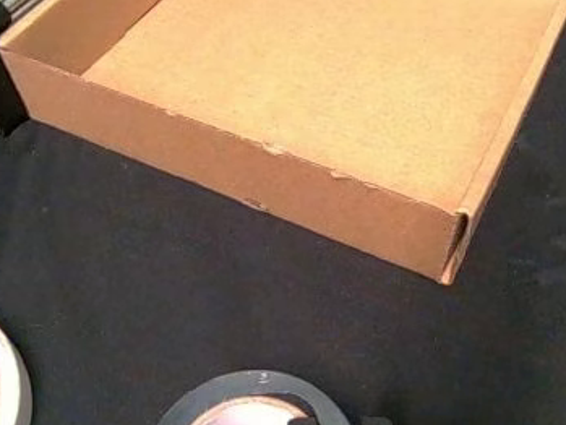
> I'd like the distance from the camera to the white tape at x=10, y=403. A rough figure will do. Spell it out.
twenty centimetres
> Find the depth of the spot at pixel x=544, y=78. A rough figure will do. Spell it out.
twenty-nine centimetres
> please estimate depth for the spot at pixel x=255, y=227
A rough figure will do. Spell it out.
twenty-four centimetres
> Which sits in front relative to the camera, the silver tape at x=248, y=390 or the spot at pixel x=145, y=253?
the silver tape at x=248, y=390
